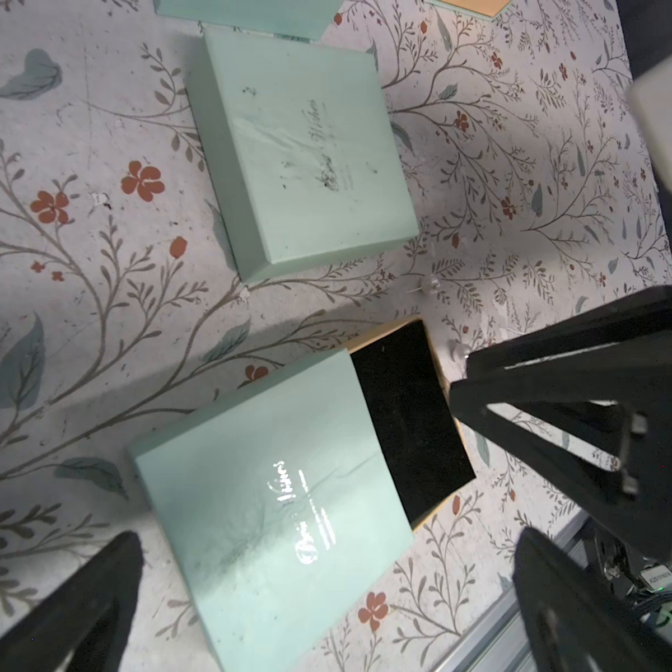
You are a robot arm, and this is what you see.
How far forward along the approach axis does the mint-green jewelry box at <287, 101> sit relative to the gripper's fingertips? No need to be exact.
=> 0.13m
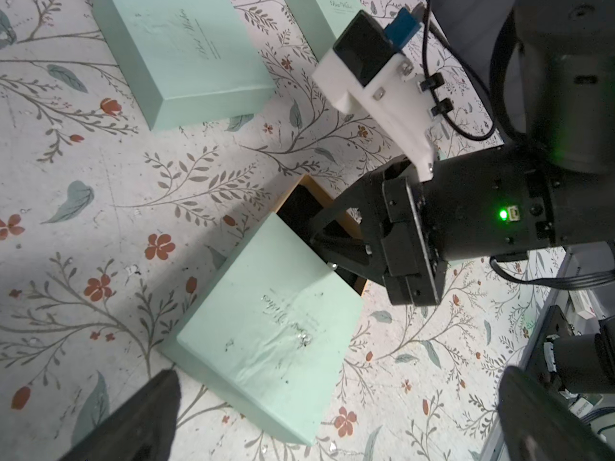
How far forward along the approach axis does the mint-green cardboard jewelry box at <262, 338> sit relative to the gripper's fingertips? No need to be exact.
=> 0.06m
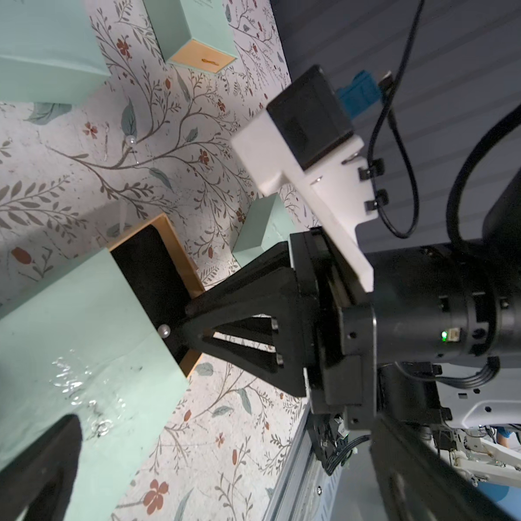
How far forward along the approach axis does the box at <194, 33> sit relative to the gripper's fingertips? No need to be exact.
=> 0.25m
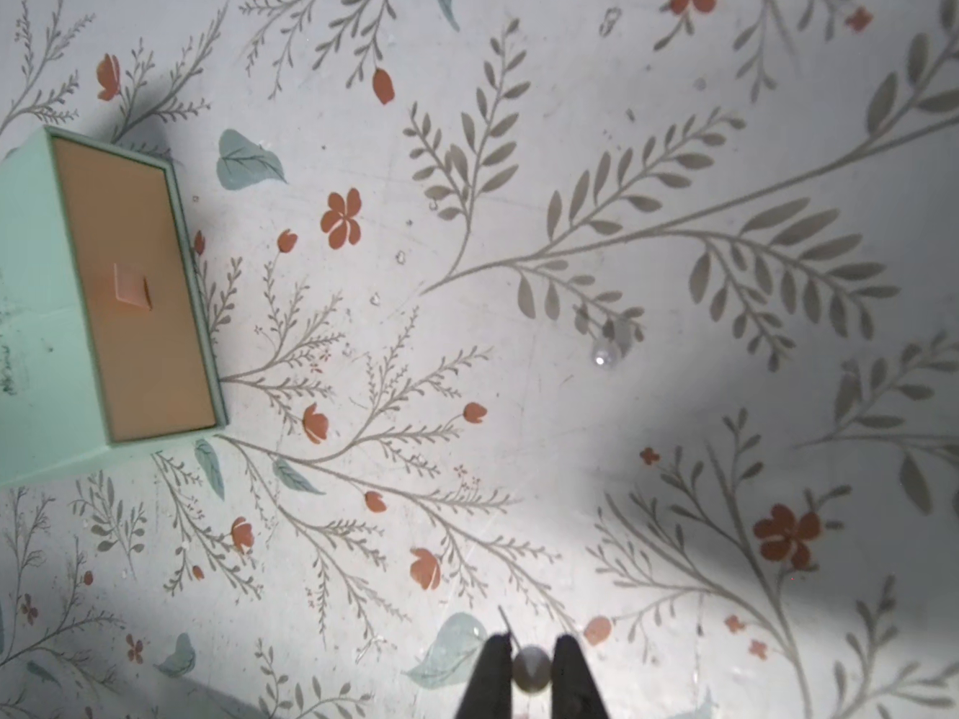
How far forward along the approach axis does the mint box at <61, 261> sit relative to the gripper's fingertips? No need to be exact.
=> 0.08m
